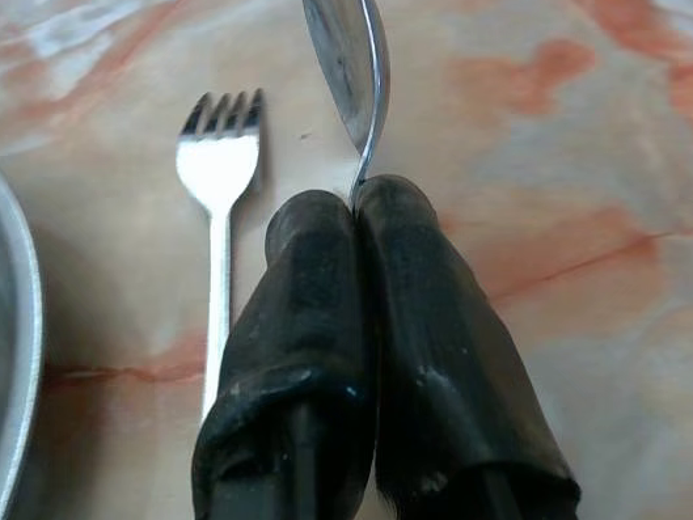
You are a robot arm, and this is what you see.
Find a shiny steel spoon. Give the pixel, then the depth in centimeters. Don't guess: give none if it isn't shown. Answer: (343, 43), 13.0 cm
